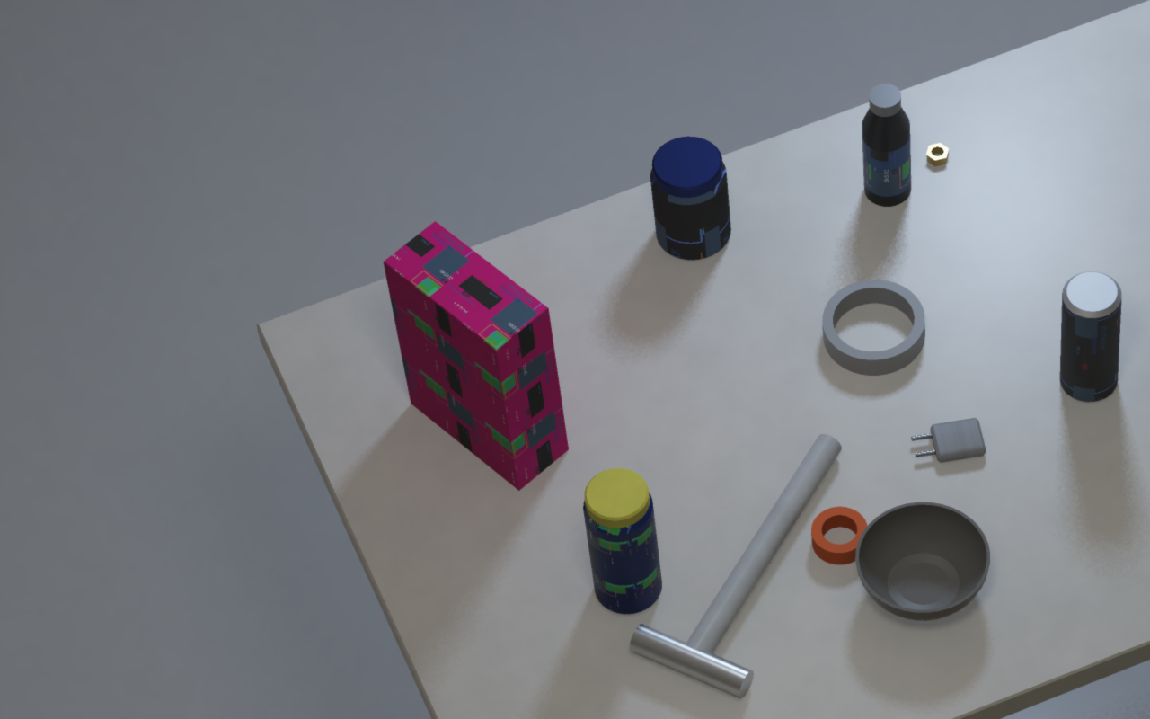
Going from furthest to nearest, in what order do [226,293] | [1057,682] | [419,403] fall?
[226,293], [419,403], [1057,682]

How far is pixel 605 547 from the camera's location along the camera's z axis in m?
3.33

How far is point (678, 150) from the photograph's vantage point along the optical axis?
141.57 inches

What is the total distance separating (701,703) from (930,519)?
0.880 feet

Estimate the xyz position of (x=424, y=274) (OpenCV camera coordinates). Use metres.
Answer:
(-0.134, -0.075, 3.395)

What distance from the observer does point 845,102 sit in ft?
15.78

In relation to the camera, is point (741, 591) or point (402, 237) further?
point (402, 237)

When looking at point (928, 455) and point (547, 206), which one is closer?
point (928, 455)

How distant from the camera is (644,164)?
15.662 ft

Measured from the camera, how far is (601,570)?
3.36 m

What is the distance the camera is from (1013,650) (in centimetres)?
335.3

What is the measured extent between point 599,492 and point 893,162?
517 mm

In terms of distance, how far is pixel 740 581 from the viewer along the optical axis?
11.128ft

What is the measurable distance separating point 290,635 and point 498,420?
1019 millimetres

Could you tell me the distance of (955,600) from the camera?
3381 mm

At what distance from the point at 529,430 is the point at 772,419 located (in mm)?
235

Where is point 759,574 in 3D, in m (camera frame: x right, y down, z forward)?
(0.165, 0.192, 3.405)

